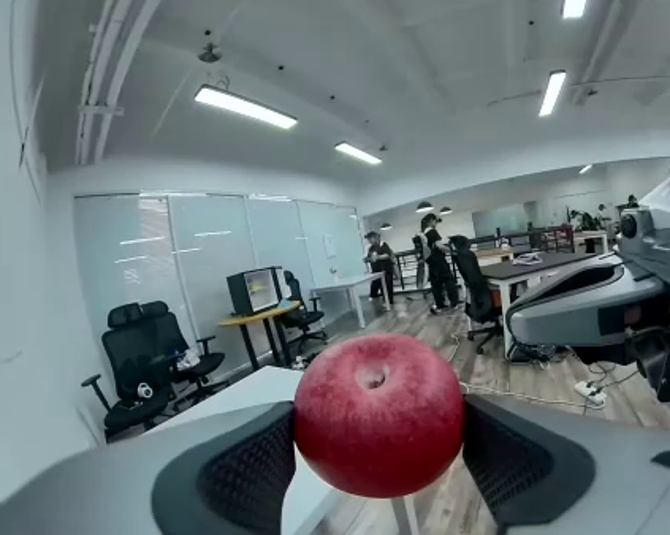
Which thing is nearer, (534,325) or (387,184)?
(534,325)

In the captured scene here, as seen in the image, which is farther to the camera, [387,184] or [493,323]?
[387,184]

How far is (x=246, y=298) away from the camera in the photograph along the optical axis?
2.571 meters

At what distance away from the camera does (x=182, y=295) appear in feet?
8.443

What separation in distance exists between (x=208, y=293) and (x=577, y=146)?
647.7 centimetres

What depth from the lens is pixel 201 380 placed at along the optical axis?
220.6 centimetres

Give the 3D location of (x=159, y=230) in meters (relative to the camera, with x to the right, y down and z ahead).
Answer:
(-1.980, -0.439, 2.447)

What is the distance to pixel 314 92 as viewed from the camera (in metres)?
3.211

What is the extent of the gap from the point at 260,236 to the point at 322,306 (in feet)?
5.330

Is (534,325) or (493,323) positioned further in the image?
(493,323)

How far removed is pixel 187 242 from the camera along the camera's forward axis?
2700 millimetres

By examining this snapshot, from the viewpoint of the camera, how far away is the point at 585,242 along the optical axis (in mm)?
4497

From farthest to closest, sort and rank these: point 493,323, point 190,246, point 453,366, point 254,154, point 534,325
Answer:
point 254,154 > point 190,246 > point 493,323 > point 453,366 > point 534,325

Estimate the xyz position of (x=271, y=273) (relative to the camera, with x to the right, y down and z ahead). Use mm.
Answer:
(-762, 62, 2868)

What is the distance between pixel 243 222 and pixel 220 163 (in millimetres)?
879

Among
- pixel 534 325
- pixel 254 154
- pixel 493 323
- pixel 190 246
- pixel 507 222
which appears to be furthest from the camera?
pixel 507 222

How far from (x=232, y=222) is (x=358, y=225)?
3.285 meters

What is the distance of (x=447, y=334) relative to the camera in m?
2.501

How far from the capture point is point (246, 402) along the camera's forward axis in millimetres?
637

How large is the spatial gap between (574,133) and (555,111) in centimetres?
55.1

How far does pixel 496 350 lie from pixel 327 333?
2.573 m

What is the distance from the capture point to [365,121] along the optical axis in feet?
13.690

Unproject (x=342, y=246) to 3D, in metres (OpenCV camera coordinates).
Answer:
(0.165, -0.466, 5.167)
